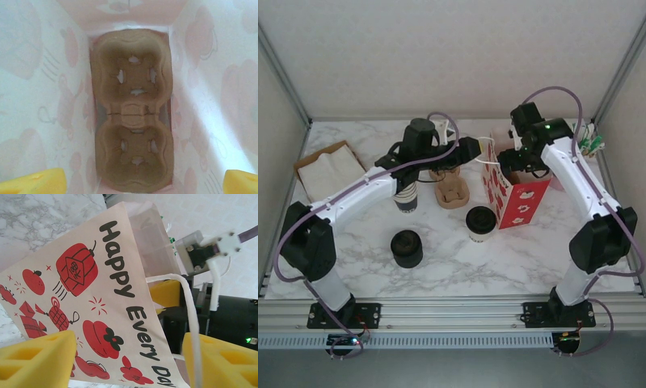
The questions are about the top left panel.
> Does the brown pulp two-cup carrier located at 132,111 lie on the left-hand or right-hand side of the gripper?
left
> How much more must the gripper move forward for its fingers to be level with the brown pulp two-cup carrier located at 132,111? Use cm.
14.9
